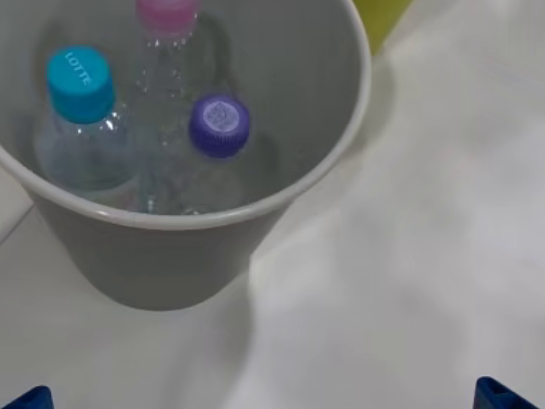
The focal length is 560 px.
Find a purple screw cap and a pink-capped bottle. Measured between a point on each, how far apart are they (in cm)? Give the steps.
Purple screw cap: pixel (221, 126), depth ≈ 28.3 cm
Pink-capped bottle: pixel (167, 0), depth ≈ 29.5 cm
Difference in the image plane ≈ 7.5 cm
Depth difference = 29.5 − 28.3 = 1.2 cm
Total distance = √(difference in the image plane² + depth difference²) = √(7.5² + 1.2²) = 7.6 cm
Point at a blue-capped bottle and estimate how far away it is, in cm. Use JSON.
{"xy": [80, 84], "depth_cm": 27.3}
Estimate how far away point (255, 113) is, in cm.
40.0
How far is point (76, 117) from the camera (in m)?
0.286
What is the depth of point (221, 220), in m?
0.243
